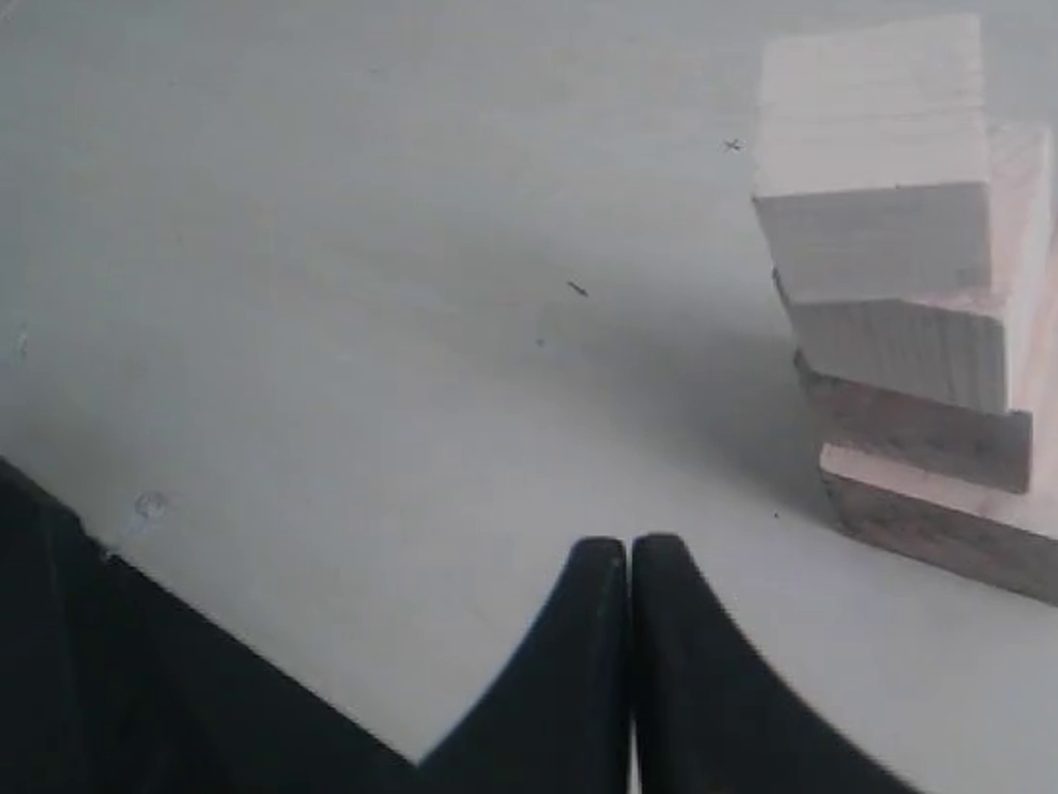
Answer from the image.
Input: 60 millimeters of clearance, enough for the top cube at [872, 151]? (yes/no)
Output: yes
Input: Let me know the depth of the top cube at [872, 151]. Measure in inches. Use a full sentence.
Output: Relative to the camera, the top cube at [872, 151] sits at a depth of 6.6 inches.
